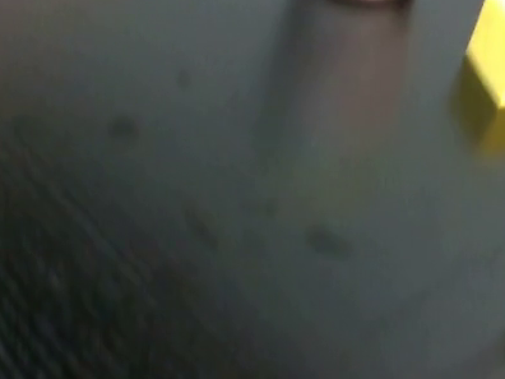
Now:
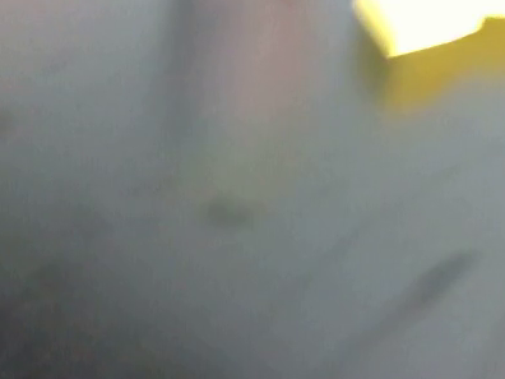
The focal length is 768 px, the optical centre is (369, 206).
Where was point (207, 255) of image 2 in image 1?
[306, 277]
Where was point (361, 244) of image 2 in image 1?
[448, 286]
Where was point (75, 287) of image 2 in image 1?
[187, 291]
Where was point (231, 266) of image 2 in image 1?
[327, 290]
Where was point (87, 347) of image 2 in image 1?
[192, 349]
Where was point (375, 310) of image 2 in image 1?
[455, 353]
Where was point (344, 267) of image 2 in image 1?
[430, 306]
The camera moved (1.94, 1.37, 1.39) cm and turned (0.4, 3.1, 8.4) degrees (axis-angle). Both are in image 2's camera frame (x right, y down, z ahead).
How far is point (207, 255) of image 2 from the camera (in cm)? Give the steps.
Match in image 1: (306, 277)
Lens distortion: small
With the camera's turn undone = (306, 277) rotated by (-0.4, -3.1, -8.4) degrees = (276, 294)
Disparity in x = 276 - 207 = 69 px
Pixels from centre = 276 - 369 = -93 px
Depth = (focal length · move right - pixels from centre · move ahead) / disparity = (768 · 1.94 - (-93) · 1.39) / 69 = (1489.92 - (-129.27)) / 69 = 1619.19 / 69 = 23.5 cm
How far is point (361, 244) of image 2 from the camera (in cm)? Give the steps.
Match in image 1: (448, 286)
Lens distortion: small
With the camera's turn undone = (448, 286) rotated by (-0.4, -3.1, -8.4) degrees = (418, 282)
Disparity in x = 418 - 361 = 57 px
Pixels from centre = 418 - 369 = 49 px
Depth = (focal length · move right - pixels from centre · move ahead) / disparity = (768 · 1.94 - 49 · 1.39) / 57 = (1489.92 - 68.11) / 57 = 1421.81 / 57 = 24.9 cm
